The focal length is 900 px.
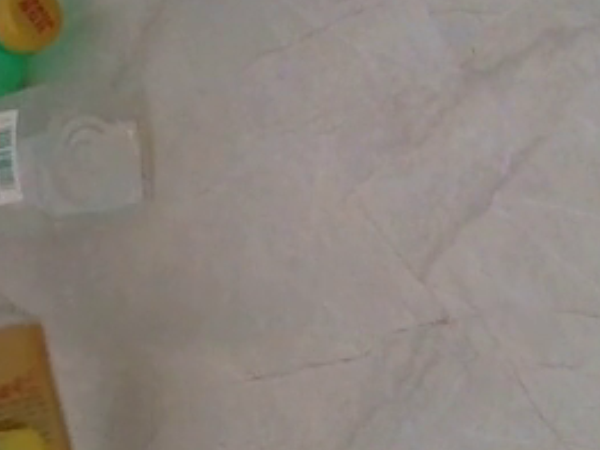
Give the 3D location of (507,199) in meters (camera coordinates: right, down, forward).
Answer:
(0.065, -0.008, 0.281)

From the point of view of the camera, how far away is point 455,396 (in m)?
0.299

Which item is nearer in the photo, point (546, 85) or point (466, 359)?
point (546, 85)

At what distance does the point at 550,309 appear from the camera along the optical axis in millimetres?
274

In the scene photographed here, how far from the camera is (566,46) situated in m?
0.265

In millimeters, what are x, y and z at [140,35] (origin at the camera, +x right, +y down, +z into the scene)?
(-71, -84, 398)

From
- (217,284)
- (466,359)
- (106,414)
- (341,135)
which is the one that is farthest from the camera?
(106,414)

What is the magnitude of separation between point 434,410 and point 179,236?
0.142 m

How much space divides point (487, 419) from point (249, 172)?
5.27 inches

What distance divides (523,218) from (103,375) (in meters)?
0.240

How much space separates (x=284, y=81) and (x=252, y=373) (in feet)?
0.386

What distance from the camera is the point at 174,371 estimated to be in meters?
0.398

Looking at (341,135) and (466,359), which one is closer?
(466,359)

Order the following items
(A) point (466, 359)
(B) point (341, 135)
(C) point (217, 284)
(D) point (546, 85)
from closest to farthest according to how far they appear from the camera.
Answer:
(D) point (546, 85) → (A) point (466, 359) → (B) point (341, 135) → (C) point (217, 284)

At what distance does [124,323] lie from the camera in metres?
0.421

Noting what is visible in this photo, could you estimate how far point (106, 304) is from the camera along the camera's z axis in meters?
0.430

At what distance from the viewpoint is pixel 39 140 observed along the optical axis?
362 millimetres

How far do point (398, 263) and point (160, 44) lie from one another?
15.2cm

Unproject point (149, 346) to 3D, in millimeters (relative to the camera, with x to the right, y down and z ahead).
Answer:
(-69, 56, 409)

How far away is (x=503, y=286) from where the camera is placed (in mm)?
284

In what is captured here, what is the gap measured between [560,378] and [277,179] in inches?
5.20

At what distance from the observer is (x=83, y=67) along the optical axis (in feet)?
1.404
